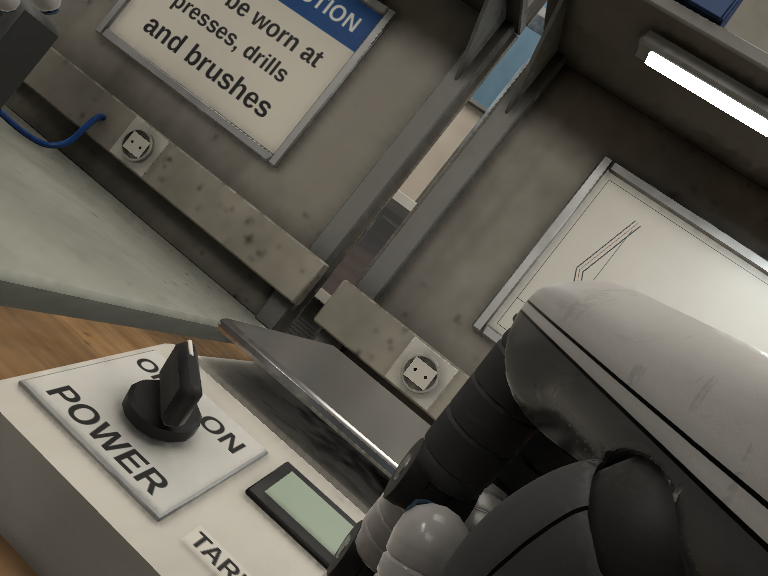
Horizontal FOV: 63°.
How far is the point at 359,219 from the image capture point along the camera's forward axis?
39.42 inches

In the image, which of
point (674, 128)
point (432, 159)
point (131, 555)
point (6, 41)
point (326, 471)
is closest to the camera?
point (131, 555)

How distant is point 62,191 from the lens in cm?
83.2

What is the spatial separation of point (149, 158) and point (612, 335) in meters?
1.034

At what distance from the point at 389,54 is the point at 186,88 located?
36.3cm

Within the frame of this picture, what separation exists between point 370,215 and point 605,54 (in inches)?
16.68

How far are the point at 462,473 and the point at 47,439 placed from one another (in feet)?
0.508

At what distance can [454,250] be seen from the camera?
99.0cm

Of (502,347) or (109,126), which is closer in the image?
(502,347)

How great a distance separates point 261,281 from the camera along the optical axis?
3.398 feet

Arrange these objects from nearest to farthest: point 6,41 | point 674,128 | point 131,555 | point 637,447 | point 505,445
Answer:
point 637,447, point 505,445, point 131,555, point 6,41, point 674,128

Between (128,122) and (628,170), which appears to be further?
(128,122)

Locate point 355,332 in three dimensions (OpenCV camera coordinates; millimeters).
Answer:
(-43, 67, 937)

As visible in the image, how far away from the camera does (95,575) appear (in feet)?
0.699

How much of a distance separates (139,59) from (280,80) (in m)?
0.270

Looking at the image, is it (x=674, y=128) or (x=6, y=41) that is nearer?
(x=6, y=41)

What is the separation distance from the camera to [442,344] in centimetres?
97.1

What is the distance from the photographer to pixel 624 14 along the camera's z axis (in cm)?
80.5

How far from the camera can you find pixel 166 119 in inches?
43.76

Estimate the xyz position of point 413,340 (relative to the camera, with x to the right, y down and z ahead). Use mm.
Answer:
(43, 77, 918)

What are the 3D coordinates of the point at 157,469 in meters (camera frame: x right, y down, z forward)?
(-0.089, 0.071, 0.247)

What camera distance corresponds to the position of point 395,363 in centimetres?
91.7

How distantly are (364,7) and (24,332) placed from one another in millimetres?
884
